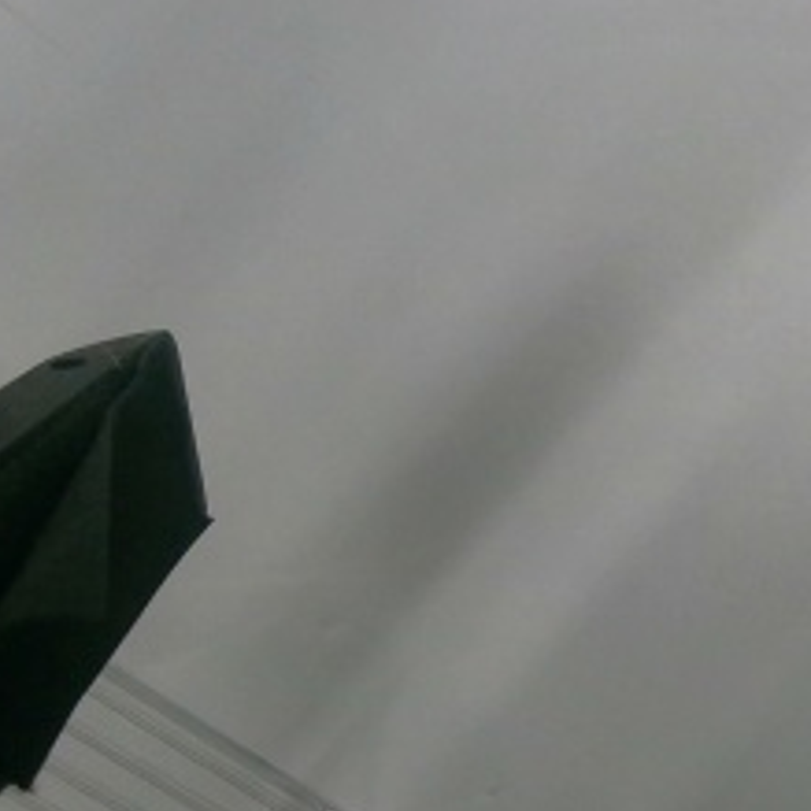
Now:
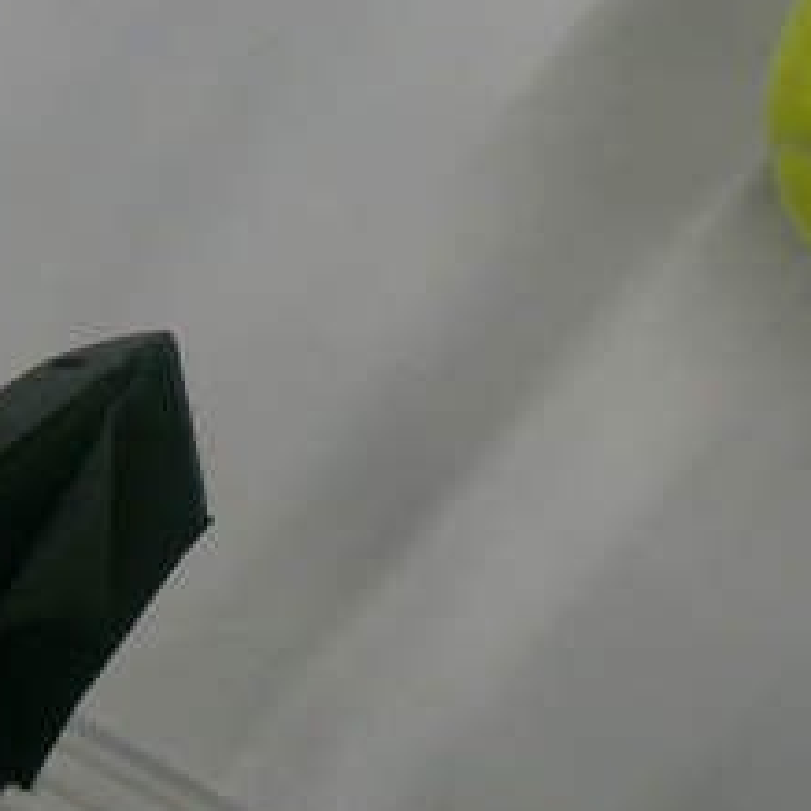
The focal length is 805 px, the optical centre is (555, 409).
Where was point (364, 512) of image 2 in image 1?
[431, 465]
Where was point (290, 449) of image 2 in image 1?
[355, 394]
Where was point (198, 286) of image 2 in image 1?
[263, 214]
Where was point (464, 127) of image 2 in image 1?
[554, 48]
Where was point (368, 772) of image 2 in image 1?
[424, 744]
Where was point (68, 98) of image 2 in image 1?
[134, 5]
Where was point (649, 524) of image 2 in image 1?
[735, 488]
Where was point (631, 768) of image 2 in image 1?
[703, 752]
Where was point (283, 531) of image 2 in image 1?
[344, 482]
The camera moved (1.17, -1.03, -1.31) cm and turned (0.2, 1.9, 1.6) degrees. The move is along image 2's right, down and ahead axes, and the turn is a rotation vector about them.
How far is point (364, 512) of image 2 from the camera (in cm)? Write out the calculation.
In image 1: (431, 465)
Lens distortion: small
With the camera's turn undone = (431, 465) rotated by (-0.2, -1.9, -1.6) degrees = (405, 472)
Shift in x = 405 − 364 = 41 px
Pixels from centre = 405 − 555 = -150 px
Depth = (focal length × move right − pixels from centre × move ahead) / shift = (805 × 1.17 − (-150) × (-1.31)) / 41 = (941.85 − 196.5) / 41 = 745.35 / 41 = 18.2 cm
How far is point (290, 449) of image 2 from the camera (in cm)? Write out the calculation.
In image 1: (355, 394)
Lens distortion: small
With the camera's turn undone = (355, 394) rotated by (-0.2, -1.9, -1.6) degrees = (326, 403)
Shift in y = 403 − 449 = -46 px
Pixels from centre = 403 − 409 = -6 px
Depth = (focal length × move down − pixels from centre × move ahead) / shift = (805 × (-1.03) − (-6) × (-1.31)) / (-46) = (-829.15 − 7.86) / (-46) = -837.01 / (-46) = 18.2 cm
